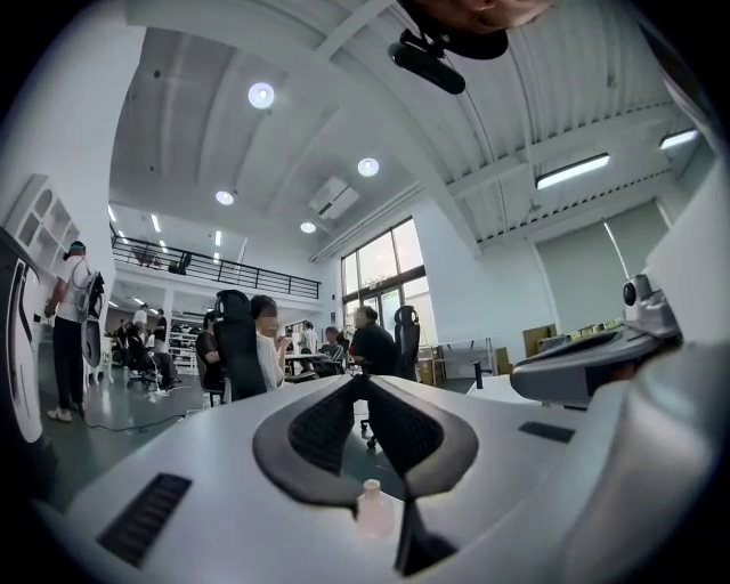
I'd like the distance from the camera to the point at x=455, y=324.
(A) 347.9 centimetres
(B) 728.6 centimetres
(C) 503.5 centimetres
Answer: (A) 347.9 centimetres
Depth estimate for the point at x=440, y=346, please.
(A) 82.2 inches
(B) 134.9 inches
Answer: (B) 134.9 inches
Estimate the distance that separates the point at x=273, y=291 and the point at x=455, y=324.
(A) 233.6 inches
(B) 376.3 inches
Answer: (A) 233.6 inches
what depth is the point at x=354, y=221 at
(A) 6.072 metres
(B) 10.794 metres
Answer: (A) 6.072 metres
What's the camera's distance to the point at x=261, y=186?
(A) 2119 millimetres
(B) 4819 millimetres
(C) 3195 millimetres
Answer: (B) 4819 millimetres
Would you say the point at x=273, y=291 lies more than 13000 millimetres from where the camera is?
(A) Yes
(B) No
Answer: (B) No
